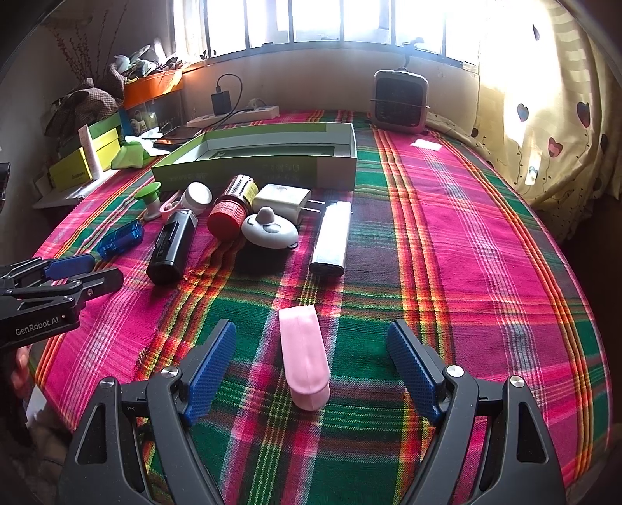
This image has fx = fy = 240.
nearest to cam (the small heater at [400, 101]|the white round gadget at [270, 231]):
the white round gadget
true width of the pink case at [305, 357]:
18 millimeters
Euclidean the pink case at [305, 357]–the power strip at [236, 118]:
617 millimeters
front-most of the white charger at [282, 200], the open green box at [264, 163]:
the white charger
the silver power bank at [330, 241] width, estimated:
21 millimeters
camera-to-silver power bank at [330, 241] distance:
164 millimeters
